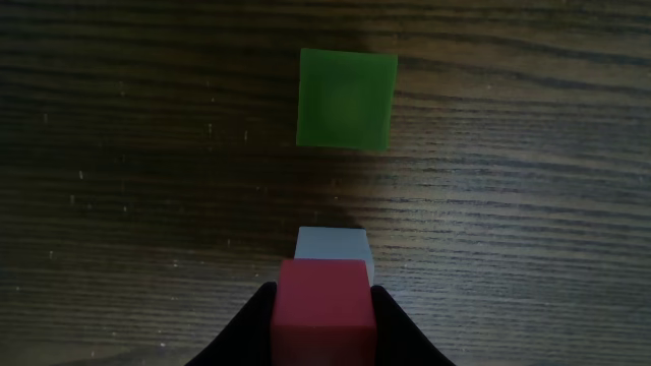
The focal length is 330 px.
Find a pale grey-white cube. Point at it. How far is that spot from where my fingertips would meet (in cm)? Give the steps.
Where the fingertips would meet: pixel (319, 305), depth ≈ 9.6 cm
Pale grey-white cube: pixel (334, 244), depth ≈ 11.9 cm
Forward = object depth - fingertip depth = 11.9 - 9.6 = 2.3 cm
Right of the fingertips ≈ 0.5 cm
Down from the fingertips ≈ -1.4 cm
Straight-line distance = sqrt(forward^2 + right^2 + down^2) = sqrt(2.3^2 + 0.5^2 + (-1.4)^2) = 2.7 cm
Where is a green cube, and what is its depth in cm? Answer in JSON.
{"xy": [346, 99], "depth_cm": 9.0}
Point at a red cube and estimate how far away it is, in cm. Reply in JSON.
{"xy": [324, 293], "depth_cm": 8.6}
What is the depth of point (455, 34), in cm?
11.0
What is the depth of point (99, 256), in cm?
13.4
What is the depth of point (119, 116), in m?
0.118
